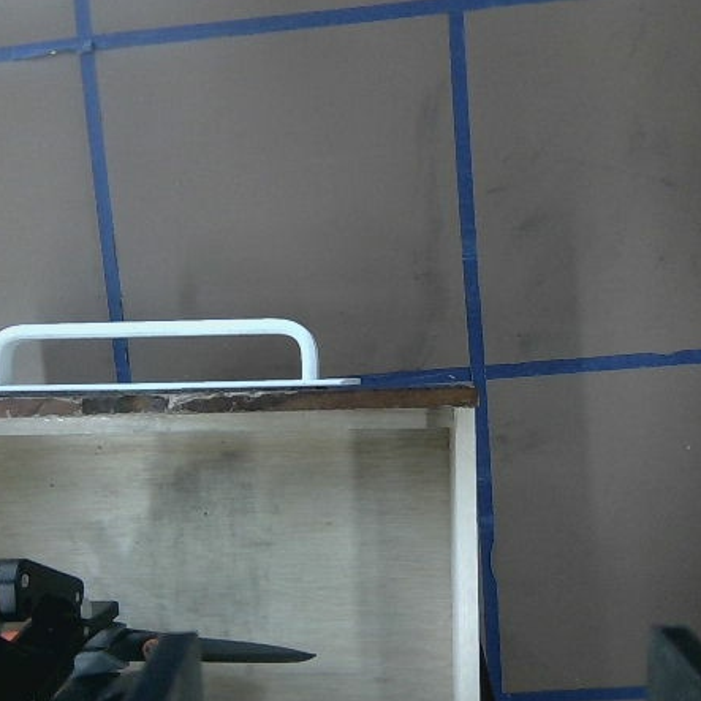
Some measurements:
Operator: By how much should the gripper move forward to bring its tips level with the white handle @ column 7, row 339?
Robot: Along the gripper's pointing direction, the white handle @ column 7, row 339 lies ahead of the fingertips by 21.6cm.
Operator: With respect to the gripper, is the white handle @ column 7, row 339 located on the left or on the right?
Robot: Compared with the jaws, the white handle @ column 7, row 339 is off to the left.
Operator: In the picture from the camera on the wrist, what's the up/down difference between the white handle @ column 7, row 339 and the gripper's direction line?
Robot: The TCP, moving up or down in the tool frame to center on the white handle @ column 7, row 339, needs to go 5.7cm up.
